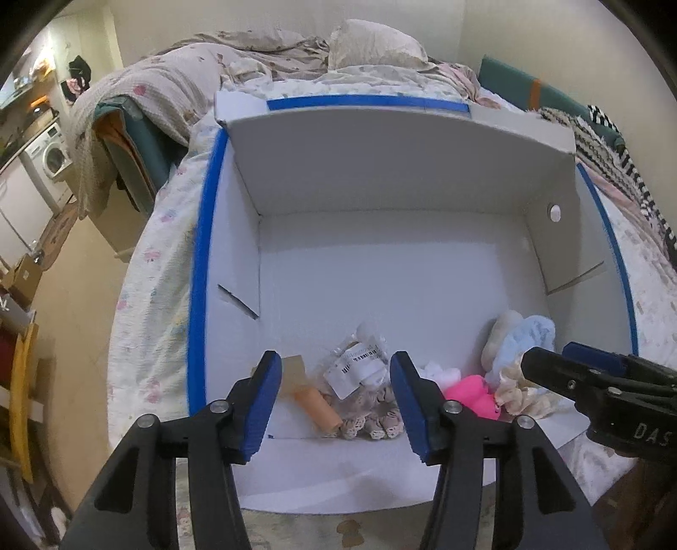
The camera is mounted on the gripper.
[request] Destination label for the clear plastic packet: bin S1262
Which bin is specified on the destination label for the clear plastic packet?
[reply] The destination label specifies bin S1262.
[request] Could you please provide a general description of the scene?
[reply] A white cardboard box edged with blue tape rests on a bed covered in patterned bedding, and it holds a few small items, including a clear plastic packet and soft objects in pink, light blue and cream. Dark gripper parts extend into the foreground. A washing machine is visible in the background on the left.
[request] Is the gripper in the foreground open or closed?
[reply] The gripper is open, with a clear gap between its two fingers.
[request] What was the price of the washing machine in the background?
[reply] The price of the washing machine cannot be determined from the photo.
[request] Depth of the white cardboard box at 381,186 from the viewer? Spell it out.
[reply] Two hundred twenty-eight millimetres
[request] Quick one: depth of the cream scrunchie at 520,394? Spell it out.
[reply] One hundred forty-four millimetres
